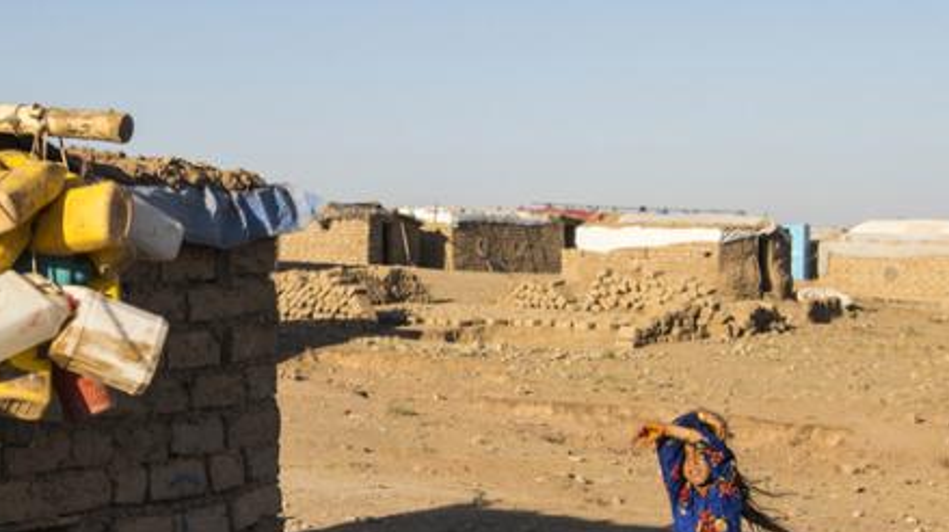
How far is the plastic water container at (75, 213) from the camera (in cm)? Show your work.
Opposite edges: (32, 226), (129, 226)
Real size ≈ 30.0 cm
Size in the image = 129 - 32 = 97 px
Focal length ≈ 1570 px
Depth = focal length · real size / size in the image = 1570 · 30.0 / 97 = 485.6 cm
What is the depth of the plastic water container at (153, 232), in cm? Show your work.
Opposite edges: (137, 192), (137, 257)
Real size ≈ 21.1 cm
Size in the image = 257 - 192 = 65 px
Depth = focal length · real size / size in the image = 1570 · 21.1 / 65 = 509.6 cm
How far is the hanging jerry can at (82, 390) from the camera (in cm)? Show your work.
Opposite edges: (56, 388), (117, 406)
Real size ≈ 19.8 cm
Size in the image = √((117 - 56)² + (406 - 388)²) = 64 px
Depth = focal length · real size / size in the image = 1570 · 19.8 / 64 = 485.7 cm
